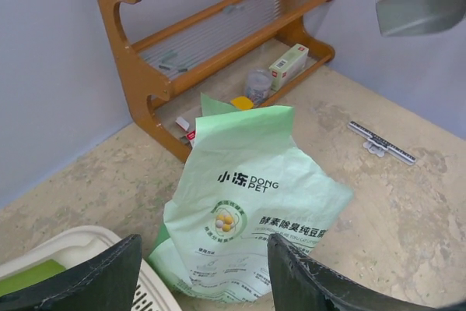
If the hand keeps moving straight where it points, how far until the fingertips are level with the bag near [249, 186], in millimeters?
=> 134
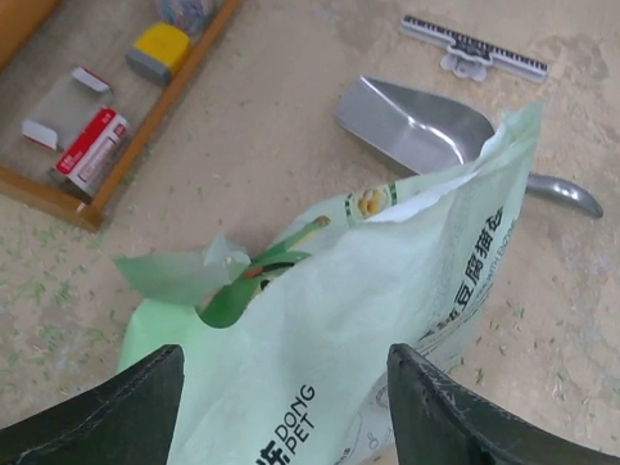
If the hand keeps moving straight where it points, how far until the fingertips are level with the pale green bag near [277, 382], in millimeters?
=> 25
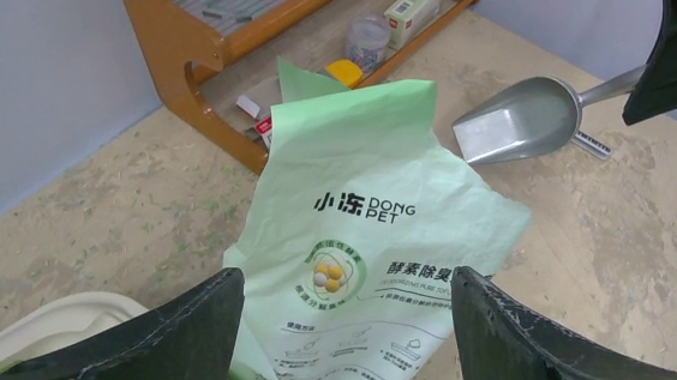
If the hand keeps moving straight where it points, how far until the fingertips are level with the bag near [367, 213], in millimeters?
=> 107
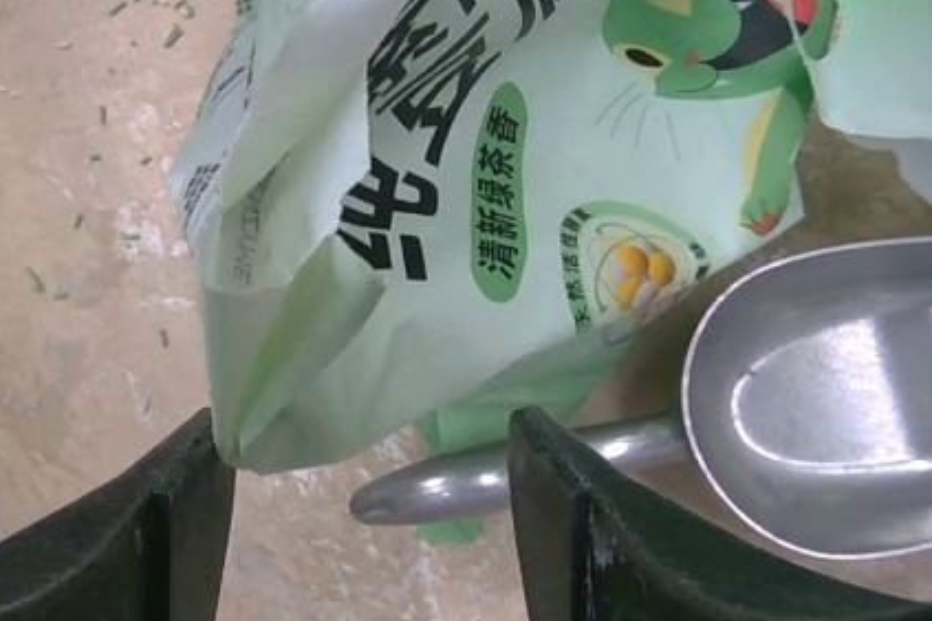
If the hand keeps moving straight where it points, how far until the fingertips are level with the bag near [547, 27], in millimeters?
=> 80
